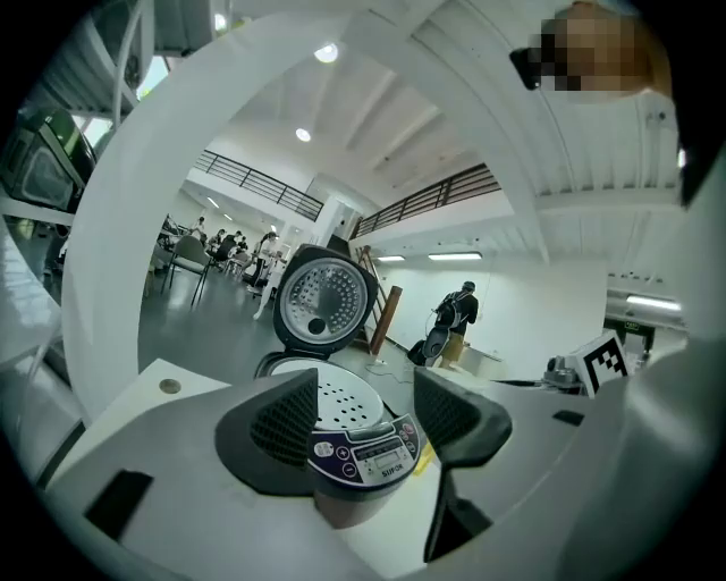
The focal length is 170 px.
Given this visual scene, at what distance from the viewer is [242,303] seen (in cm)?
251.9

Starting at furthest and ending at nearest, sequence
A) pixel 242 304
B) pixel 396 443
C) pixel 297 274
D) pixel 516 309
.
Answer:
pixel 242 304, pixel 516 309, pixel 297 274, pixel 396 443

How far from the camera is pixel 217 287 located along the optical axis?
2.603 m

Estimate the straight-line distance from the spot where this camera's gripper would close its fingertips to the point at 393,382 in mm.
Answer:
2295

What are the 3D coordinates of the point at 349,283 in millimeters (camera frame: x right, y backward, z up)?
(-45, -448, 12)

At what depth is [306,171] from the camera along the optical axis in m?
4.947

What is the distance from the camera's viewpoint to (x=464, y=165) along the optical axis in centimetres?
376.6

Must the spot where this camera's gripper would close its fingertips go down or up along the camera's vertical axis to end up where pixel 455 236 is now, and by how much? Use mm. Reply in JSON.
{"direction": "up", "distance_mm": 965}

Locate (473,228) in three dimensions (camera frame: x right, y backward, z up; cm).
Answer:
(160.6, -226.1, 89.3)

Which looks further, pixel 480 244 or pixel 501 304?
pixel 480 244

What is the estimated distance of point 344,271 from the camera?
42.9 cm

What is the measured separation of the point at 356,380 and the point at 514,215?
2359 mm

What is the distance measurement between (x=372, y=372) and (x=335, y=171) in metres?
6.130

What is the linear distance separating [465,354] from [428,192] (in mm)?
3411

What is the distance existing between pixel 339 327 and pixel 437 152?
18.333 feet

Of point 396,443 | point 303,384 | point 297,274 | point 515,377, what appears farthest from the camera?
point 515,377

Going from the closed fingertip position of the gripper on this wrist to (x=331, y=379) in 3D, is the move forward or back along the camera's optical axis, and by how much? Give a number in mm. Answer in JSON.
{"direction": "forward", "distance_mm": 282}

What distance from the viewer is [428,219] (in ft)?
9.619

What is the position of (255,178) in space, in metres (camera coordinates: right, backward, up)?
(-3.613, -4.410, 3.547)

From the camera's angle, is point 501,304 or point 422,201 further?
point 422,201

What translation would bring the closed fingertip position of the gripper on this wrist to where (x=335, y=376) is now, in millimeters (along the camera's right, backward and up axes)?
(-88, -289, -170)

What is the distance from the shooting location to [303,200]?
521.5cm

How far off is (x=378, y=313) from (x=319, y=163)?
533.3 centimetres

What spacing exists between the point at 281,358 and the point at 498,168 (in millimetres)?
1962

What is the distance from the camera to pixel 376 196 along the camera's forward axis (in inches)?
231.74

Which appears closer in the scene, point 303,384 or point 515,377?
point 303,384

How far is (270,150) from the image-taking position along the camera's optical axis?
420.0cm
